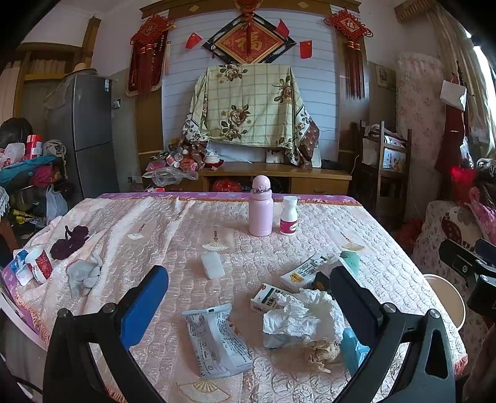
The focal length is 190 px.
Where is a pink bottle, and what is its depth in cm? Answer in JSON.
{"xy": [260, 203], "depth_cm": 50.4}
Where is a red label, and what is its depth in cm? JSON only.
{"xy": [286, 227], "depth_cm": 53.6}
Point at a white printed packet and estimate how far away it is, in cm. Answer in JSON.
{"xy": [221, 352], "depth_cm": 20.8}
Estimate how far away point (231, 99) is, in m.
1.45
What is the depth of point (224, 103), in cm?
147.1
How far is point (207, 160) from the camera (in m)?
1.58
